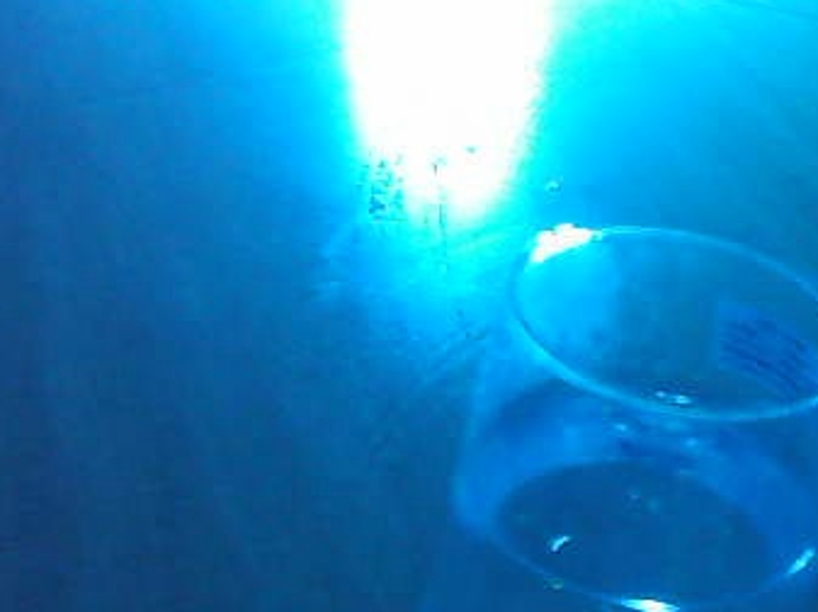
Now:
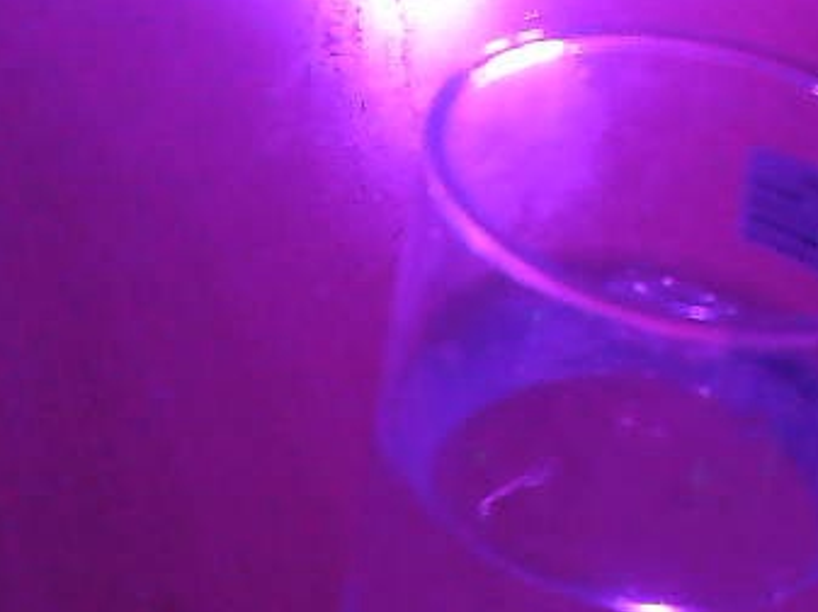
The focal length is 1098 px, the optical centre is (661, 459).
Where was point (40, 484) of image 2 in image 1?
[126, 576]
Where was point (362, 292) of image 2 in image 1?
[402, 418]
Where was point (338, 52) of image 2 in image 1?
[382, 216]
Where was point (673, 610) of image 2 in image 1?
[670, 607]
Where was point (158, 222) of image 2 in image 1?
[228, 358]
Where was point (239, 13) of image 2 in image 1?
[297, 183]
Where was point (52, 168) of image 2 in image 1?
[137, 313]
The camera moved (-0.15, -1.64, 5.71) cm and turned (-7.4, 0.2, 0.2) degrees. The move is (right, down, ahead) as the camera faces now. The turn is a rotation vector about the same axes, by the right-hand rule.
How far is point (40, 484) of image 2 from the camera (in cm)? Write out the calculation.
Same point in image 1: (126, 576)
Lens distortion: small
Corrected for the turn = (126, 576) rotated by (7.4, -0.2, -0.2) degrees = (124, 436)
Parallax in x = 124 - 40 = 84 px
Pixels from centre = 124 - 661 = -537 px
Depth = (focal length * move right - pixels from centre * move ahead) / parallax = (1098 * (-0.15) - (-537) * 5.71) / 84 = (-164.7 - (-3066.27)) / 84 = 2901.57 / 84 = 34.5 cm
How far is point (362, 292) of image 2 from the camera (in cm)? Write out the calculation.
Same point in image 1: (402, 418)
Lens distortion: small
Corrected for the turn = (402, 418) rotated by (7.4, -0.2, -0.2) degrees = (394, 275)
Parallax in x = 394 - 362 = 32 px
Pixels from centre = 394 - 661 = -267 px
Depth = (focal length * move right - pixels from centre * move ahead) / parallax = (1098 * (-0.15) - (-267) * 5.71) / 32 = (-164.7 - (-1524.57)) / 32 = 1359.87 / 32 = 42.5 cm
